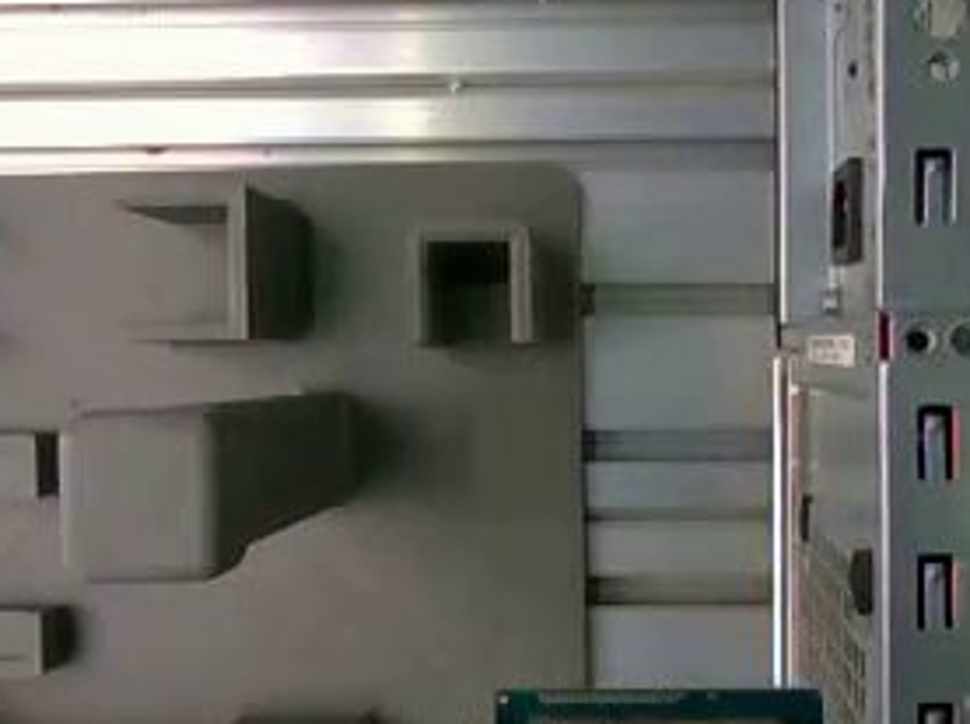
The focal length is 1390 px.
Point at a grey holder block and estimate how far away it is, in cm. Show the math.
Location: (169, 487)
Edge pixels: (202, 407), (216, 574)
Size in the image = √((216 - 202)² + (574 - 407)²) = 168 px
Actual size ≈ 2.9 cm
Depth = focal length × actual size / size in the image = 1390 × 2.9 / 168 = 24.0 cm
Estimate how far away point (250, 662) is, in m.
0.377
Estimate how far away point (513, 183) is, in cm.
37.5
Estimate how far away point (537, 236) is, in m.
0.374
